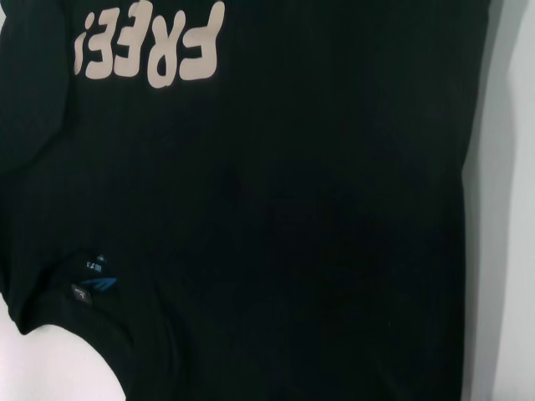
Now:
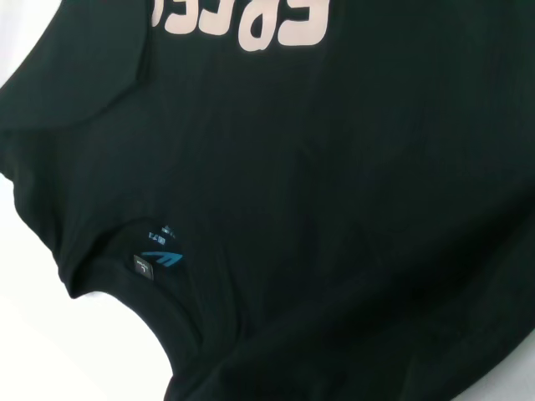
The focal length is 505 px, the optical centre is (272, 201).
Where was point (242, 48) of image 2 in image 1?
[152, 85]
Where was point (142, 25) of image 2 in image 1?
[65, 75]
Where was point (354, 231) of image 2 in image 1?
[253, 233]
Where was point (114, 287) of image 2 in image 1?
[59, 318]
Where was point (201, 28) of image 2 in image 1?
[116, 72]
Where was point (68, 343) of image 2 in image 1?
[23, 379]
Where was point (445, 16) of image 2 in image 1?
[303, 43]
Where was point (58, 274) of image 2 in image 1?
[9, 314]
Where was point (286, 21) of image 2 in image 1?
[184, 59]
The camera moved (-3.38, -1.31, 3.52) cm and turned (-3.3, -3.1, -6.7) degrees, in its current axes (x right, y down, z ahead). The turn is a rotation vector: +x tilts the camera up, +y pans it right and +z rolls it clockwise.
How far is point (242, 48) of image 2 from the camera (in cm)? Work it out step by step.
Same point in image 1: (152, 85)
Lens distortion: small
With the camera's turn undone = (152, 85) rotated by (3.3, 3.1, 6.7) degrees = (195, 44)
Disparity in x = 195 − 242 = -47 px
Pixels from centre = 195 − 272 = -77 px
Depth = (focal length × move right − pixels from centre × move ahead) ÷ disparity = (505 × (-3.38) − (-77) × 3.52) ÷ (-47) = (-1706.9 − (-271.04)) ÷ (-47) = -1435.86 ÷ (-47) = 30.6 cm
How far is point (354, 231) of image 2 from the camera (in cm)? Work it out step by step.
Same point in image 1: (253, 233)
Lens distortion: small
With the camera's turn undone = (253, 233) rotated by (3.3, 3.1, 6.7) degrees = (278, 203)
Disparity in x = 278 − 354 = -76 px
Pixels from centre = 278 − 272 = 6 px
Depth = (focal length × move right − pixels from centre × move ahead) ÷ disparity = (505 × (-3.38) − 6 × 3.52) ÷ (-76) = (-1706.9 − 21.12) ÷ (-76) = -1728.02 ÷ (-76) = 22.7 cm
